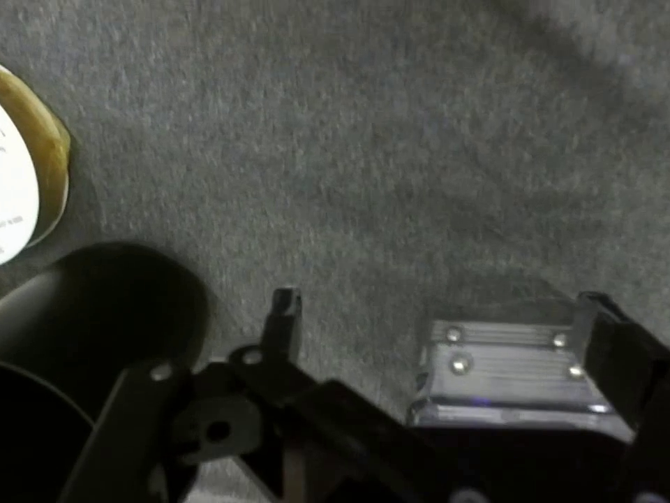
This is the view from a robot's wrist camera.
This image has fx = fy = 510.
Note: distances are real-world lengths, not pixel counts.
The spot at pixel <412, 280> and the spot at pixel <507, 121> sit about 3.2 inches from each other.
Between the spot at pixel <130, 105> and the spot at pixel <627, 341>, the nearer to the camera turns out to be the spot at pixel <627, 341>.
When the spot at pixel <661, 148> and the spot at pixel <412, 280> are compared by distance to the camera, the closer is the spot at pixel <661, 148>.
